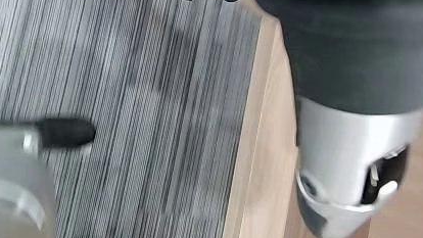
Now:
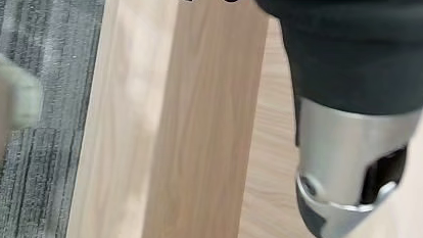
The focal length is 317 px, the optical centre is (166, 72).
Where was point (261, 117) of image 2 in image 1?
[374, 230]
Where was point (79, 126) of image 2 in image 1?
[219, 221]
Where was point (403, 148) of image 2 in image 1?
on the gripper
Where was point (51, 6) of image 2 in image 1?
[207, 134]
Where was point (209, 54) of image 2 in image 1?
hidden
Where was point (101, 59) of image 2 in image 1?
[239, 174]
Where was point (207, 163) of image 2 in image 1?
out of view
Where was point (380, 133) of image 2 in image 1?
on the gripper
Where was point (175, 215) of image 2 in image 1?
out of view
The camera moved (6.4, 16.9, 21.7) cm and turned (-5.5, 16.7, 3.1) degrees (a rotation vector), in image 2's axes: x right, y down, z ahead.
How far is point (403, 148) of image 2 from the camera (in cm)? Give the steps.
In image 1: it moves with the camera, so can't triangulate
Estimated depth: about 6.7 cm
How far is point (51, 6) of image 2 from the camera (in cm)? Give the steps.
In image 1: (207, 134)
Lens distortion: small
Without the rotation = (207, 134) rotated by (5.5, -16.7, -3.1) degrees = (116, 103)
Disparity in y = 103 - 6 = 97 px
Pixels from centre = 103 - 72 = 31 px
Depth = (focal length * move down - pixels from centre * move ahead) / disparity = (317 * 16.9 - 31 * 21.7) / 97 = (5357.3 - 672.7) / 97 = 4684.6 / 97 = 48.3 cm
